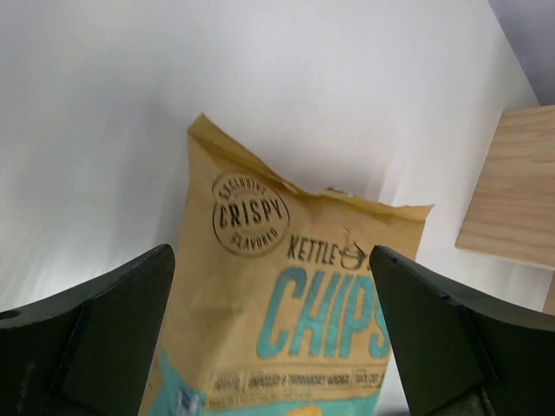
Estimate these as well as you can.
(1) In a straight line, how far is the light-blue-and-olive chips bag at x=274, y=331 from the fingertips? Reply in plain English.
Solution: Right now, the light-blue-and-olive chips bag is 5.7 cm from the gripper tips.
